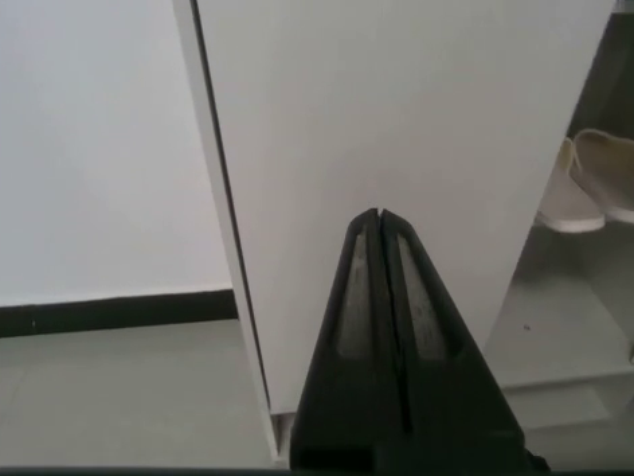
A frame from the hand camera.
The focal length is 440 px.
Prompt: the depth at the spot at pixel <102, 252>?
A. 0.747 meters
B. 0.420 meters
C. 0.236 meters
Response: A. 0.747 meters

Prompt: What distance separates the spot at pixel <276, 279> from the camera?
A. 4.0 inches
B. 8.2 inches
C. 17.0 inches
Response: C. 17.0 inches

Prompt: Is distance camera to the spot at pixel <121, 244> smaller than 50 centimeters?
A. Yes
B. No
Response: B. No

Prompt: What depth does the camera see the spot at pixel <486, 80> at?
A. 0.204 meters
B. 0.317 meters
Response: B. 0.317 meters

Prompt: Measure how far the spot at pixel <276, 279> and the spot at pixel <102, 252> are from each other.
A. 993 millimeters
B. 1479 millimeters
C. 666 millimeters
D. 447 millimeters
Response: D. 447 millimeters

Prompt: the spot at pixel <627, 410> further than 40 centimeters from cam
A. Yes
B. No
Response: A. Yes

